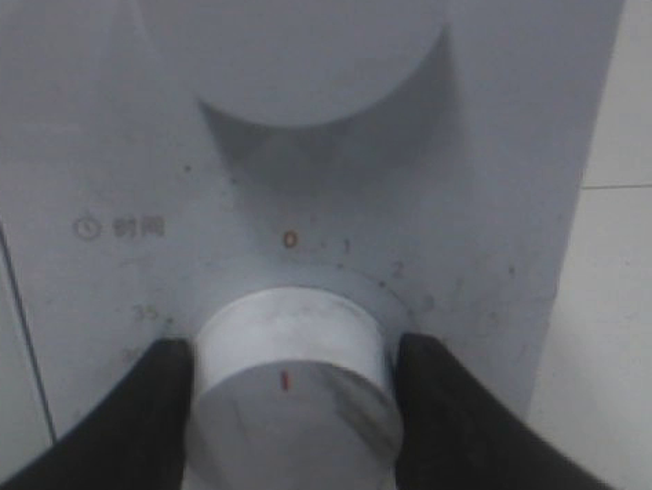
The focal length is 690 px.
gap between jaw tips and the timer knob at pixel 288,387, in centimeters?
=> Around 1.4 cm.
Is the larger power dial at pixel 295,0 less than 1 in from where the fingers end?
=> No.
